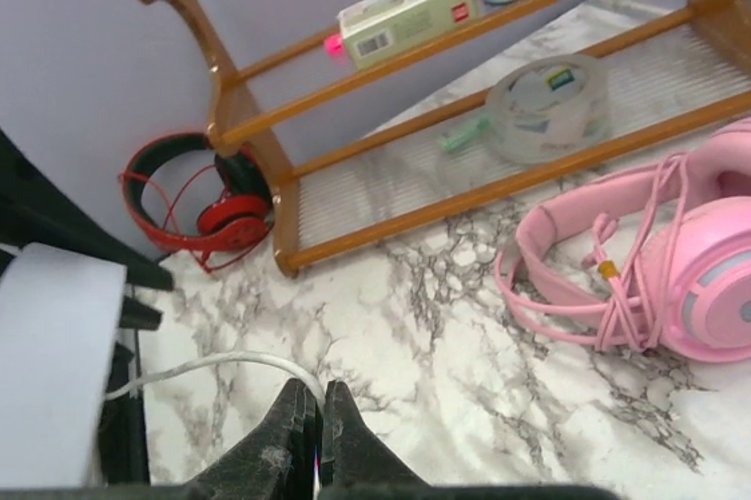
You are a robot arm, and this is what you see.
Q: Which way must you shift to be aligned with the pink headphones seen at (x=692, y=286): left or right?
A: Right.
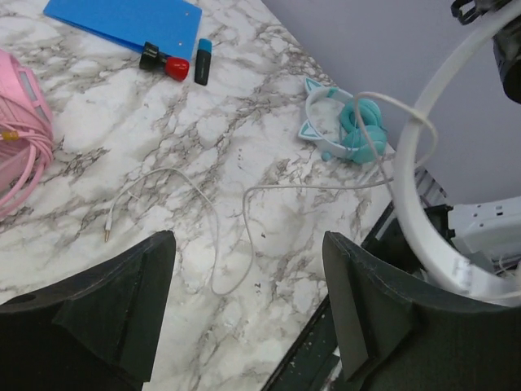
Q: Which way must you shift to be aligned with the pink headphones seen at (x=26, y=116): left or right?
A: Left.
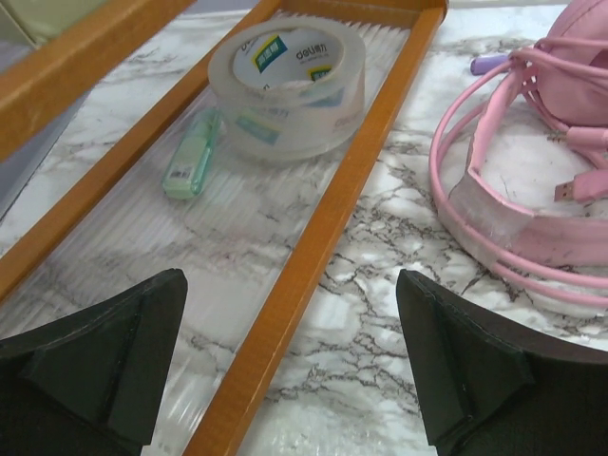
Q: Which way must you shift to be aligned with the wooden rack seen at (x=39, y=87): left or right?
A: Left.
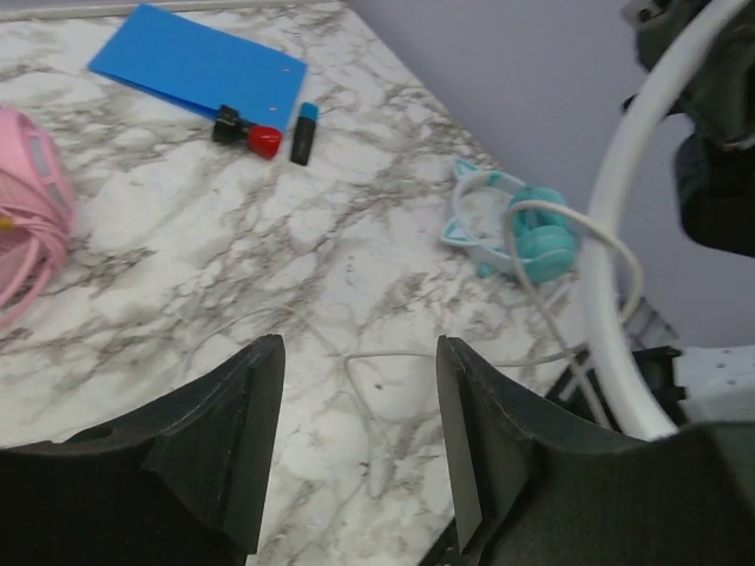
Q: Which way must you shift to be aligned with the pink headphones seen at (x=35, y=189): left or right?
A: Left.
